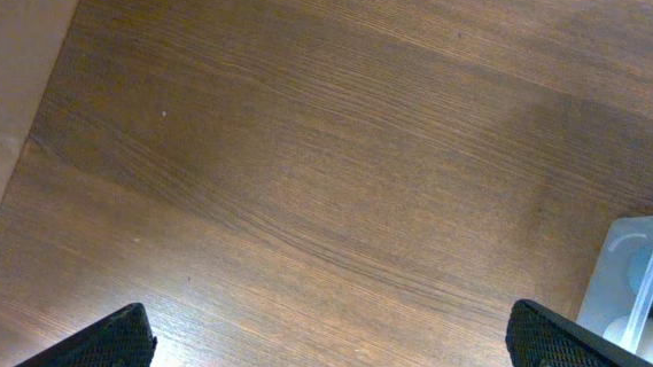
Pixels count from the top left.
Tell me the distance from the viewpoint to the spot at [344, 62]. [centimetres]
roughly 44.1 centimetres

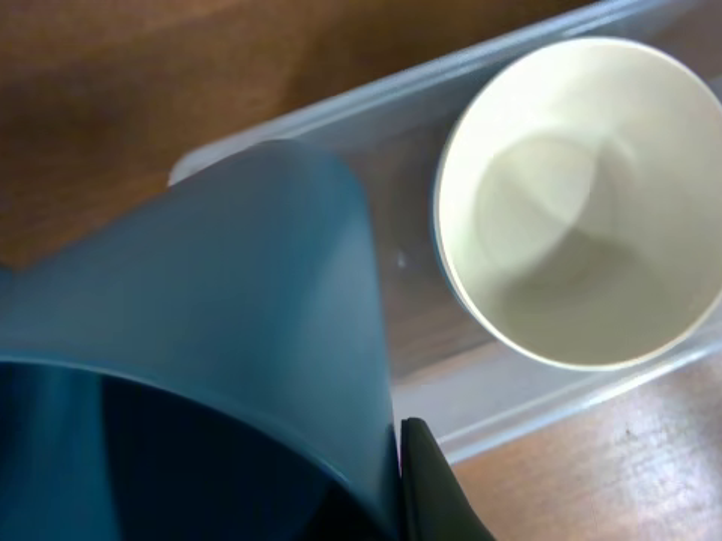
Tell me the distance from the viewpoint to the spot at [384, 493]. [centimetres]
roughly 6.6 centimetres

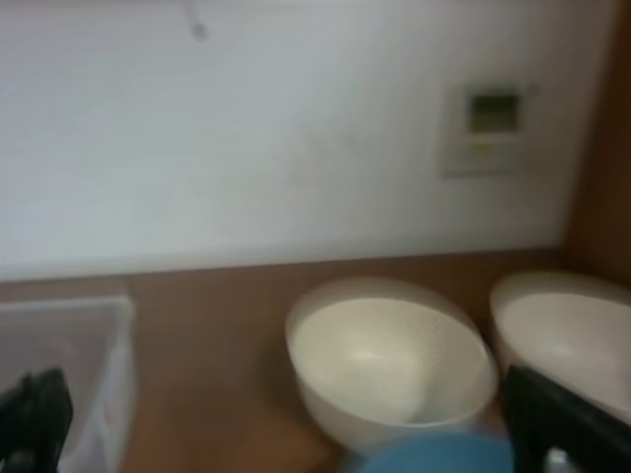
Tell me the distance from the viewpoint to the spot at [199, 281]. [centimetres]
roughly 61.8 centimetres

